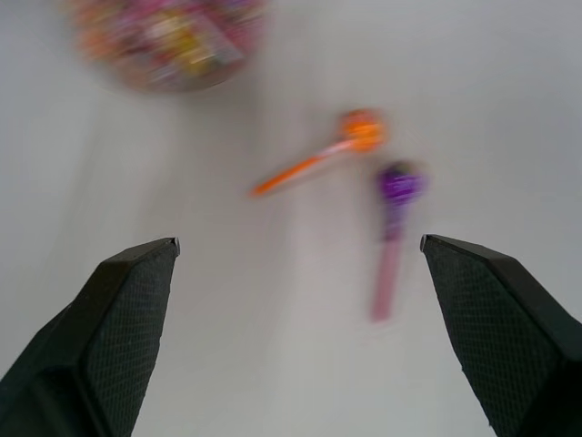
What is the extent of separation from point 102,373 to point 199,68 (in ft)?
0.670

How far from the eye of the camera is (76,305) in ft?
0.213

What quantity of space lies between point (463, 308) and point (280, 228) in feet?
0.435

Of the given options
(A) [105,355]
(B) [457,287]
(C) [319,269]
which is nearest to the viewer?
(A) [105,355]

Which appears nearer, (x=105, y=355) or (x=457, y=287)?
(x=105, y=355)

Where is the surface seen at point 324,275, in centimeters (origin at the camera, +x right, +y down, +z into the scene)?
(2.2, 3.3, 19.9)

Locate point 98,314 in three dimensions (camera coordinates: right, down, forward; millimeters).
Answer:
(-33, 17, 63)

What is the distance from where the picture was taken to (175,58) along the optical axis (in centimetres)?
21.6

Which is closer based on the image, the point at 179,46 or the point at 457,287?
the point at 457,287

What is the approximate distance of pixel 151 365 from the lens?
8.2 cm

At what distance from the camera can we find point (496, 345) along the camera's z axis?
0.232 feet

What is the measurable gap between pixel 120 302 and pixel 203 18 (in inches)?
7.23

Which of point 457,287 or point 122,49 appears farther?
point 122,49

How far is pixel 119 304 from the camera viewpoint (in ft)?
0.223

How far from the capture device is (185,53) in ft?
0.702

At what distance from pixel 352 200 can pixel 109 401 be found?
0.566ft

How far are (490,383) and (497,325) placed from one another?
0.013 m

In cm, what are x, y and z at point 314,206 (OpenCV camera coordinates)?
(1.7, -0.6, 21.3)

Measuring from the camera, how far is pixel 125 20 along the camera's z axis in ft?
0.633

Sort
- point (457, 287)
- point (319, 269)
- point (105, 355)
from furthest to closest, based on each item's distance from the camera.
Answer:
point (319, 269), point (457, 287), point (105, 355)

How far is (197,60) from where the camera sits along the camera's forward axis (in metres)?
0.221

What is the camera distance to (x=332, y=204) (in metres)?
0.214

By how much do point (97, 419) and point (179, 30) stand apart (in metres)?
0.199
